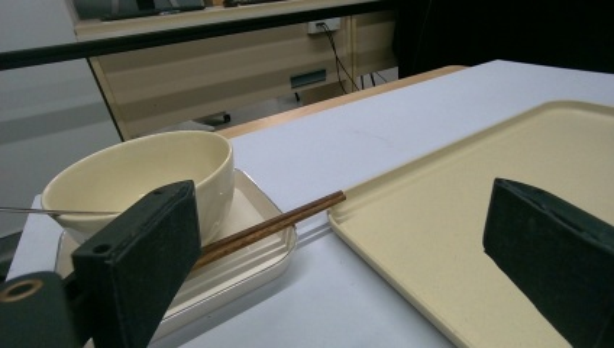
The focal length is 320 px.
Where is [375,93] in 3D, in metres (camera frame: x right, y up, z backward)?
(0.126, 0.148, -0.582)

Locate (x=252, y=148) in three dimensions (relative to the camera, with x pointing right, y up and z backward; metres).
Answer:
(-0.068, 0.031, -0.386)

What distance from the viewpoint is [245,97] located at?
4.905 feet

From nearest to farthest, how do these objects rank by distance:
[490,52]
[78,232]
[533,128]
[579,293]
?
1. [579,293]
2. [78,232]
3. [533,128]
4. [490,52]

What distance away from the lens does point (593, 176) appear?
0.270 m

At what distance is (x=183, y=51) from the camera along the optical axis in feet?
4.154

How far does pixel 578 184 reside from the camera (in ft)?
0.858

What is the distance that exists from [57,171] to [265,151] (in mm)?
1197

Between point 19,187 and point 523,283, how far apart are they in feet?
5.001

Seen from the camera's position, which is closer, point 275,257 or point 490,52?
point 275,257

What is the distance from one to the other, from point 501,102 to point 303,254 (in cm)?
39.2

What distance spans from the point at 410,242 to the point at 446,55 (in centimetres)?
151.2

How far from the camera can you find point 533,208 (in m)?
0.075

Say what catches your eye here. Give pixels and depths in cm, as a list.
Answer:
- chopsticks (271, 224): 22.1 cm
- tray (464, 218): 23.8 cm
- bowl (145, 180): 26.4 cm

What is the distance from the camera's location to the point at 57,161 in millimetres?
1160

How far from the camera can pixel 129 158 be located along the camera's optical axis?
25.7 cm

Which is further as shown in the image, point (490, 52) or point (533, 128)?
point (490, 52)

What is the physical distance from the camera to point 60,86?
42.62 inches
